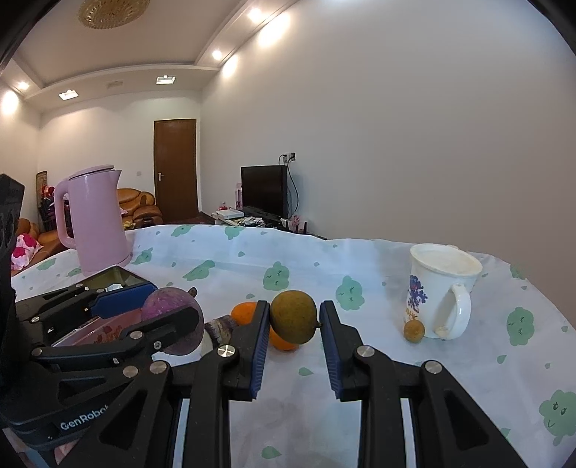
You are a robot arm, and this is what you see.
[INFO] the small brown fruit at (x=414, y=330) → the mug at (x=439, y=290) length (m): 0.055
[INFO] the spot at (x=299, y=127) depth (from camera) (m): 1.755
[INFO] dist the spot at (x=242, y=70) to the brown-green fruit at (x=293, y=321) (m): 3.239
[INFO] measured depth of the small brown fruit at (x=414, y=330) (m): 0.216
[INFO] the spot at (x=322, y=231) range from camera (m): 1.726
